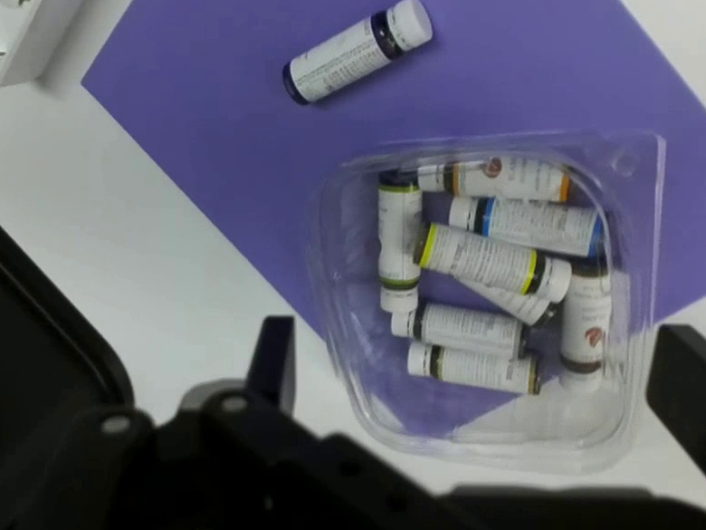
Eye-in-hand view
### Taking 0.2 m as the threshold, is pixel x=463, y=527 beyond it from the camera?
No.

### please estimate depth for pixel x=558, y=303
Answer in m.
0.356

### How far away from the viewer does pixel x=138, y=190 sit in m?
0.445

